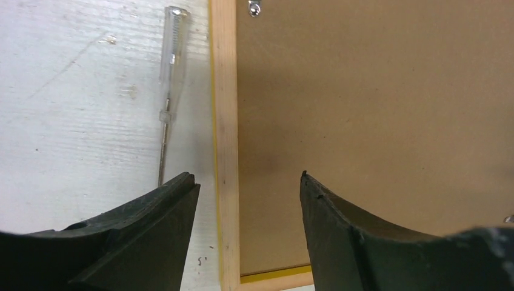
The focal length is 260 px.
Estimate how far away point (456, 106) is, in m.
0.23
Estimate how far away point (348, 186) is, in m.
0.23
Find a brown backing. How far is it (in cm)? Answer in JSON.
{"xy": [375, 78], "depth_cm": 20.3}
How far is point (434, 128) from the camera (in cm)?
22.9
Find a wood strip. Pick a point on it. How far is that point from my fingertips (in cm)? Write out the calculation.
Where the fingertips would meet: pixel (246, 178), depth ≈ 14.9 cm
Wood strip: pixel (229, 57), depth ≈ 17.6 cm
Forward = object depth − fingertip depth = 17.6 − 14.9 = 2.7 cm
Right of the fingertips ≈ -1.2 cm
Down from the fingertips ≈ -7.8 cm
Straight-line distance = √(forward² + right² + down²) = √(2.7² + (-1.2)² + (-7.8)²) = 8.3 cm
